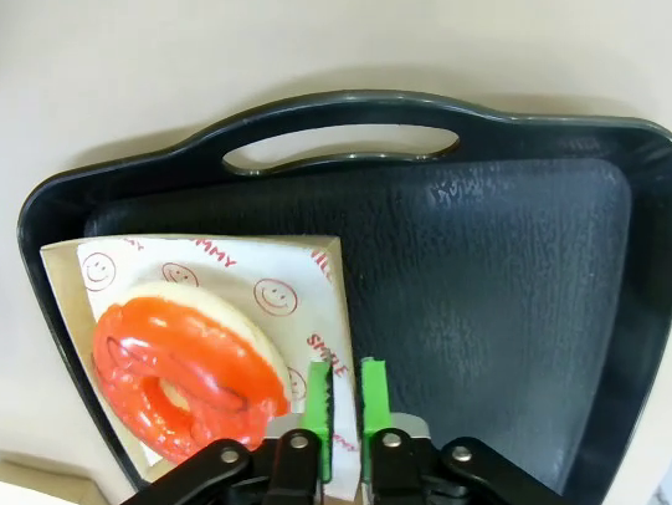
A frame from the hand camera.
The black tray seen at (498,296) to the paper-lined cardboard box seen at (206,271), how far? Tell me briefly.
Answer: Around 4.8 in, point to point.
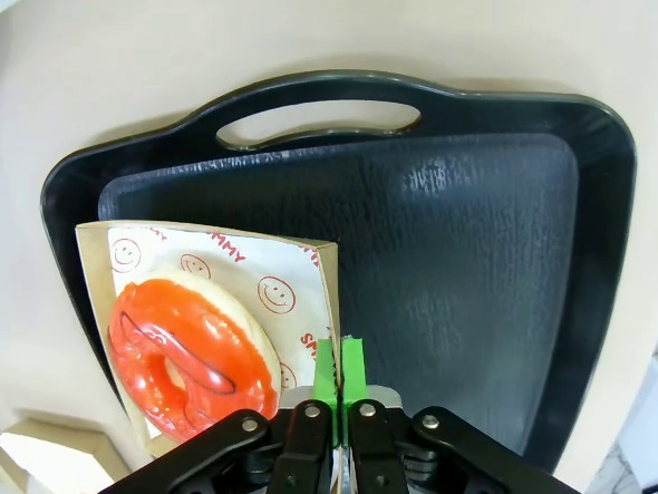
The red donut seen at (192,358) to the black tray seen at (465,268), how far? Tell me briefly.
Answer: Around 5.3 in, point to point.
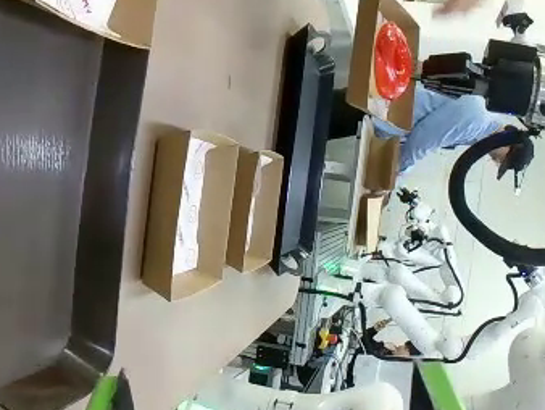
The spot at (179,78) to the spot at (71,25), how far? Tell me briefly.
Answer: Around 7.8 in, point to point.
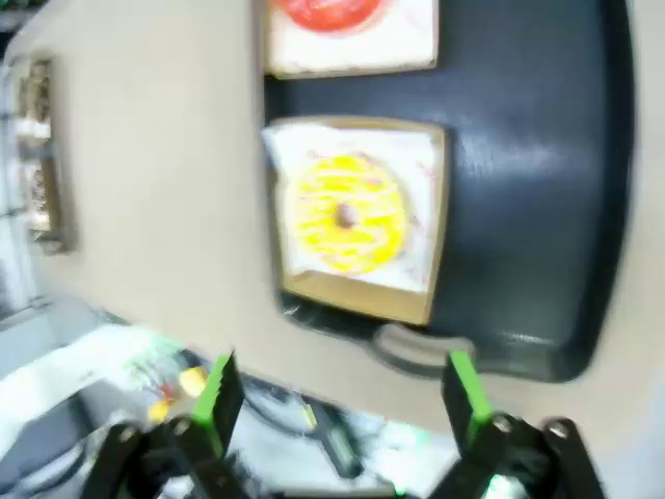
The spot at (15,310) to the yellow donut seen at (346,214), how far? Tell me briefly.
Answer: Around 159.4 in, point to point.
